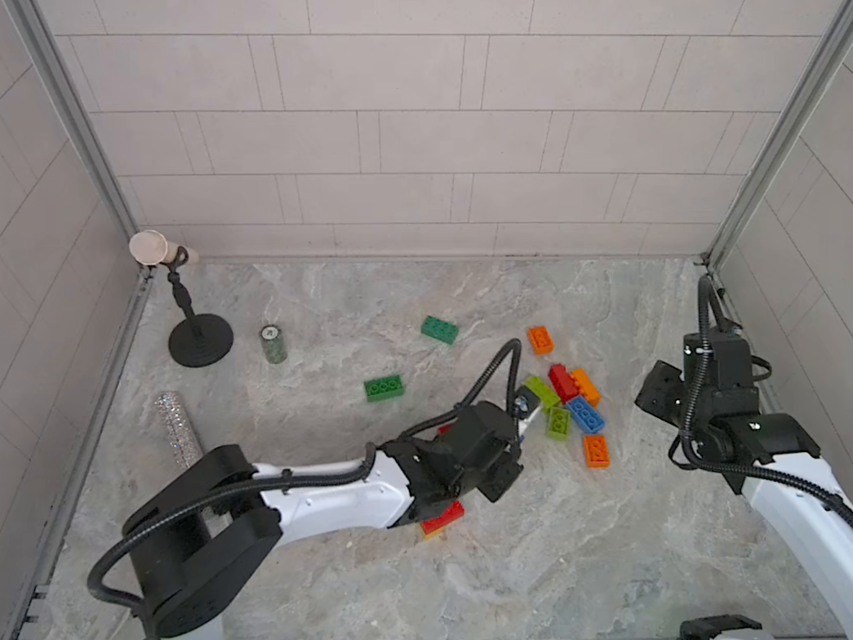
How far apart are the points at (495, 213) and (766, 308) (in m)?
0.52
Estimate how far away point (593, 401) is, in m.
0.98
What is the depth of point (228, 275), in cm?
118.2
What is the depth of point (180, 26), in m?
0.90
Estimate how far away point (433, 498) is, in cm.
62.1
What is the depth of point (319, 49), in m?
0.92
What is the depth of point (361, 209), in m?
1.15
